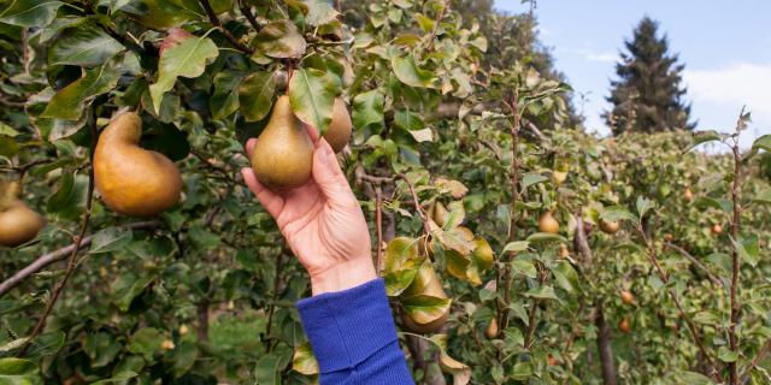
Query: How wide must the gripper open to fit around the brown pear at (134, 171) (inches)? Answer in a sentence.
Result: I'd put it at 2.8 inches.
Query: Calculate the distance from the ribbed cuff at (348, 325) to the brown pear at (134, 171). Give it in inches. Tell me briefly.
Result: Just about 10.0 inches.
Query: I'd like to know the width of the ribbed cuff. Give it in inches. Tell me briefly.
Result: Around 3.3 inches, I'd say.
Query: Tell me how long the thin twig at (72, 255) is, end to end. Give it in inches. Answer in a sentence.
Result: It's 10.6 inches long.
